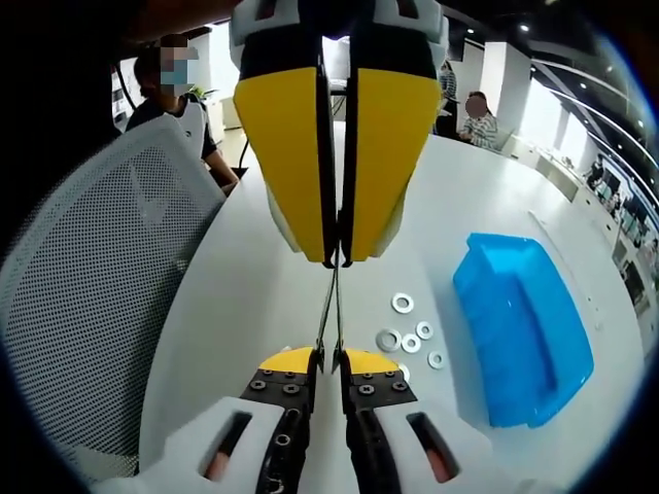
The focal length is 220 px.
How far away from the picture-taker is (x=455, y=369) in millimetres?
129

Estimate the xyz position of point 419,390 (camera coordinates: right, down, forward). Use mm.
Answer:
(62, 97, 121)

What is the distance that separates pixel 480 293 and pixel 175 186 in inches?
13.08

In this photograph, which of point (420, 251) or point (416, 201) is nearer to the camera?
point (420, 251)

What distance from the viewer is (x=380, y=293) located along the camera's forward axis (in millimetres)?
180

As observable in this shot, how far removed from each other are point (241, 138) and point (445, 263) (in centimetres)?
354.9

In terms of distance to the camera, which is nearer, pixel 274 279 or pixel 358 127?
pixel 358 127

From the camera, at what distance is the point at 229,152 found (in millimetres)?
2426

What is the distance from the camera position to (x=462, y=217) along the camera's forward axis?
0.269 m

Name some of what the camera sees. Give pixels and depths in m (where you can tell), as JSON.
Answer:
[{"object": "desk", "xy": [258, 298], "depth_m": 0.171}, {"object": "slim metal tweezers", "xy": [327, 303]}, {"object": "blue container", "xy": [525, 329]}]

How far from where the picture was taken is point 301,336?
0.494 feet

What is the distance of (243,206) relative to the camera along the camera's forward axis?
0.263 m

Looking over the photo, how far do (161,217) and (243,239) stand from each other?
10.4cm

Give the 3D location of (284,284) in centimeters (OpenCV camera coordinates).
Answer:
(-4.0, 2.8, 18.3)

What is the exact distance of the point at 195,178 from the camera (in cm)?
23.2

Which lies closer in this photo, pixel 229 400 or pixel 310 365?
pixel 229 400

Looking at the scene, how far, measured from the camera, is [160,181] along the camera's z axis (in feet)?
0.601

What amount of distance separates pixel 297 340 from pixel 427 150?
529 millimetres
